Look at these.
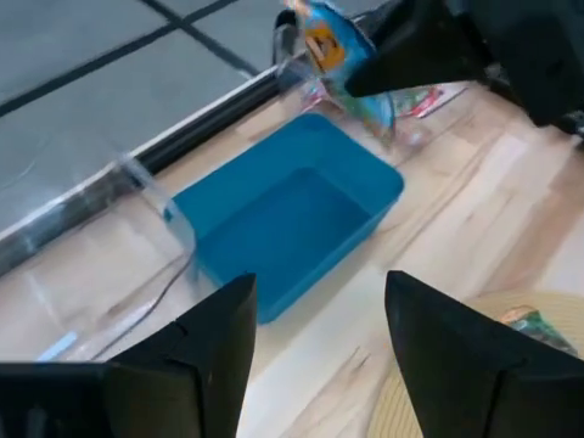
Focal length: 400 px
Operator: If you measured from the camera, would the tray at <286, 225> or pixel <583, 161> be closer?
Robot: the tray at <286, 225>
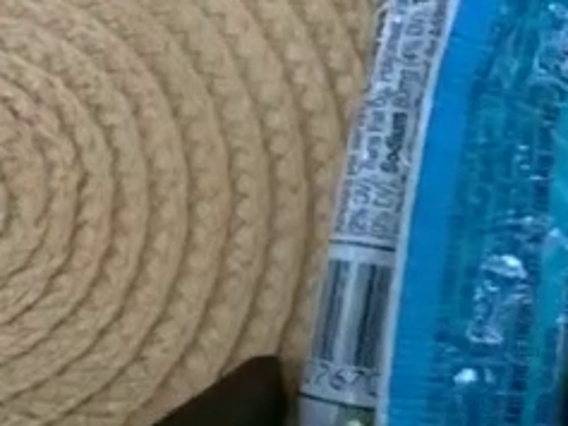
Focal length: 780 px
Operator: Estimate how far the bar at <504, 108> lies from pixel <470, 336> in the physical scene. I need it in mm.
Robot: about 27 mm
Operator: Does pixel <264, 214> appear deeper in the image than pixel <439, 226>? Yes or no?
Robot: yes
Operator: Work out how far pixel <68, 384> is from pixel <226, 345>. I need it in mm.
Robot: about 22 mm
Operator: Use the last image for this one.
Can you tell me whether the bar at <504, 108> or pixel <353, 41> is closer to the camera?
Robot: the bar at <504, 108>
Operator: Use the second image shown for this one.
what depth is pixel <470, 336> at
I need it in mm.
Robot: about 86 mm
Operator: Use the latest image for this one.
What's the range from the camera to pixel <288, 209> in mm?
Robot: about 108 mm
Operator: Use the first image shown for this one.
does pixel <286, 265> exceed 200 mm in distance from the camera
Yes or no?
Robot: yes
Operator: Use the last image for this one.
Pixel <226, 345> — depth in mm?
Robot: about 105 mm
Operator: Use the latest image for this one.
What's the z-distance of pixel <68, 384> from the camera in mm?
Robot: about 106 mm
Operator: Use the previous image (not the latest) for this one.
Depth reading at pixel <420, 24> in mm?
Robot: about 207 mm
